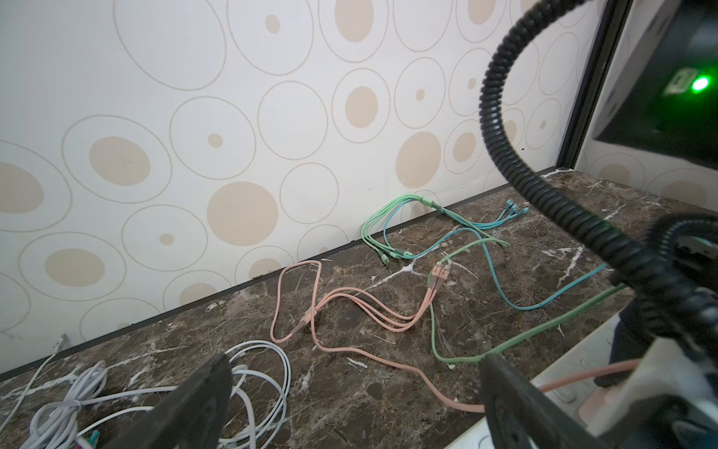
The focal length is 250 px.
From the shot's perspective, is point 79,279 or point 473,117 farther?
point 473,117

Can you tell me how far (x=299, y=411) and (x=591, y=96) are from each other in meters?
0.791

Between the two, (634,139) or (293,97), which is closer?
(634,139)

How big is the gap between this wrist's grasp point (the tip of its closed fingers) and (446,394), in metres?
0.211

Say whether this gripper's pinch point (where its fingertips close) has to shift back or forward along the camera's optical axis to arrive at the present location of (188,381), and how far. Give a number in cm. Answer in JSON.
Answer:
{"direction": "back", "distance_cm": 1.7}

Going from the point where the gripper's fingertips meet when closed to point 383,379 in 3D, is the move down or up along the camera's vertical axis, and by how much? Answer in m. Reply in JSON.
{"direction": "down", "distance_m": 0.104}

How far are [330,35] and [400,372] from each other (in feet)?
1.340

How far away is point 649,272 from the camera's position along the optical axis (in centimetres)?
7.4

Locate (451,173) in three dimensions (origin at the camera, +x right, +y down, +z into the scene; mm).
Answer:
(208, -103, 541)

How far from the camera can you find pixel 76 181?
0.306 m

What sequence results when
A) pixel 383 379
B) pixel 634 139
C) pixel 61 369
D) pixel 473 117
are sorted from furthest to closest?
pixel 473 117
pixel 61 369
pixel 383 379
pixel 634 139

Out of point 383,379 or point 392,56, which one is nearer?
point 383,379

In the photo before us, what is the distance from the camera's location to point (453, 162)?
0.529 m

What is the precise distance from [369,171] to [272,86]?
203mm

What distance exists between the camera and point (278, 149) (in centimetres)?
38.4

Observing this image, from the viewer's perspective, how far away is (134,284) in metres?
0.381

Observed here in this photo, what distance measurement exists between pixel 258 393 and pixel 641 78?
35.6 centimetres

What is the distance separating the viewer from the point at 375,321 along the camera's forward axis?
328mm

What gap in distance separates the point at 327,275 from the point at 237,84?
28.2cm

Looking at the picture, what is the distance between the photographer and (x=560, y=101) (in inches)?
22.11

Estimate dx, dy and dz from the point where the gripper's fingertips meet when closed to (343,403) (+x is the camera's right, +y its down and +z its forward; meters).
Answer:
(-0.012, 0.119, 0.162)

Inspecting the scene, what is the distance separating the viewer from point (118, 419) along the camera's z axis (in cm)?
27.2

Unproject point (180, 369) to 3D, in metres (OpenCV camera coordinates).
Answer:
(-0.215, 0.167, 0.307)

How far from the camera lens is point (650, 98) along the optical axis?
3.60 inches

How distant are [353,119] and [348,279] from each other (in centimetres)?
24.1

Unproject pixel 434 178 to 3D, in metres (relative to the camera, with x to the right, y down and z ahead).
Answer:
(0.165, -0.091, 0.528)

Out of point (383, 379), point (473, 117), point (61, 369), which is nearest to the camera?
point (383, 379)
